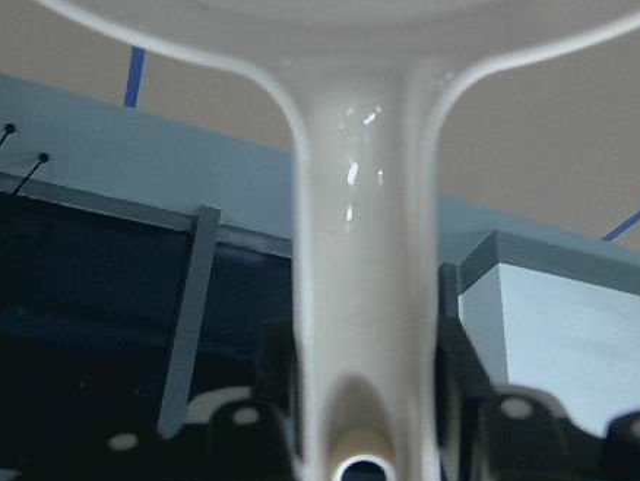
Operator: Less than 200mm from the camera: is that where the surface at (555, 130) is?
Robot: nope
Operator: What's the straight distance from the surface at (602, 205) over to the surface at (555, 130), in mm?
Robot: 103
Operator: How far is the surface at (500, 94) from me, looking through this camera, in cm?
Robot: 48.0
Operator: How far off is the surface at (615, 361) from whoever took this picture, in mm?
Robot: 1633
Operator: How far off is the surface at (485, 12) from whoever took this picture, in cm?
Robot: 17.4
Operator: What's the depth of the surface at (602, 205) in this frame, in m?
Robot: 0.568
